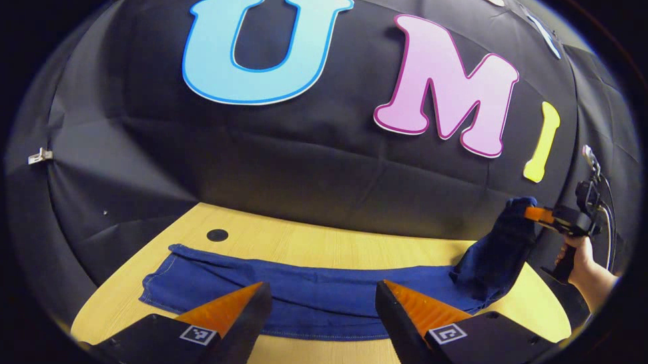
Along the camera's viewing axis, the spot at pixel 472,91 is 34.1 cm out.
The range from the camera to the spot at pixel 362,75 is 34.1 cm.
Between the spot at pixel 322,117 and the spot at pixel 269,193, the greater distance from the camera belongs to the spot at pixel 269,193.
The spot at pixel 142,143 lies at roughly 41.3 cm from the camera.
